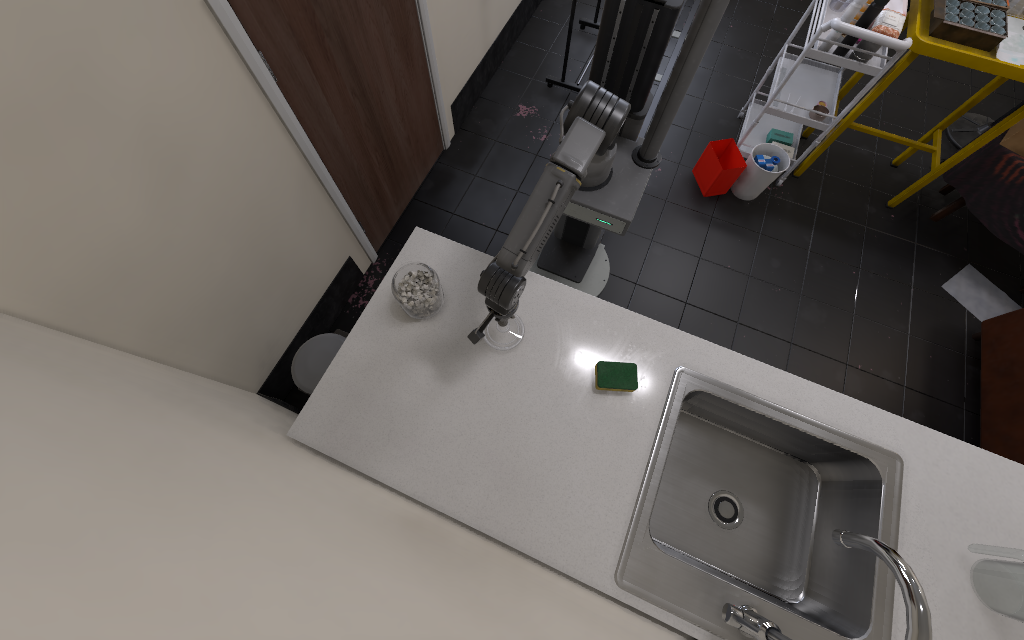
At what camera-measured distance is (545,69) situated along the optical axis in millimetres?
2645

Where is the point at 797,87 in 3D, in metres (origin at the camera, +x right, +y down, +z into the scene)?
(1.476, -1.202, 2.055)

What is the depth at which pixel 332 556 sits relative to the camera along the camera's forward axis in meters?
0.38

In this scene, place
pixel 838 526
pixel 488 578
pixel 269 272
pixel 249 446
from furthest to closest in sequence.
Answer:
pixel 269 272 → pixel 838 526 → pixel 249 446 → pixel 488 578

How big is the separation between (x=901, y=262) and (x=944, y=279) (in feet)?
0.72

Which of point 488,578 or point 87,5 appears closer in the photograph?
point 488,578

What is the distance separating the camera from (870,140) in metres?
2.46

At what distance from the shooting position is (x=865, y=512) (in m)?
0.90

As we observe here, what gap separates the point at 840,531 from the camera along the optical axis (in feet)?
2.16

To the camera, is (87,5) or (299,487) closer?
(299,487)

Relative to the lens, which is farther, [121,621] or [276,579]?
[276,579]

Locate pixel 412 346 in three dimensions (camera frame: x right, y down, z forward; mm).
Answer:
(-249, 66, 993)

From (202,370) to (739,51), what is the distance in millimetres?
3584

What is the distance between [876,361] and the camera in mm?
1945

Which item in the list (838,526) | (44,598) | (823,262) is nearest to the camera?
(44,598)

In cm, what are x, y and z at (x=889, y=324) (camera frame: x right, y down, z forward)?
(191.6, 2.3, 201.7)

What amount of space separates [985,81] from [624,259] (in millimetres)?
2914

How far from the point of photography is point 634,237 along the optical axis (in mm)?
2182

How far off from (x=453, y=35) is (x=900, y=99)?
113.70 inches

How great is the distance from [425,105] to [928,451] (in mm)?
2253

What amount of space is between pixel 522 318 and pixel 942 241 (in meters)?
2.67

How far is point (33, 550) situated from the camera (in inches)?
8.29

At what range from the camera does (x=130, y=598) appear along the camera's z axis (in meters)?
0.21
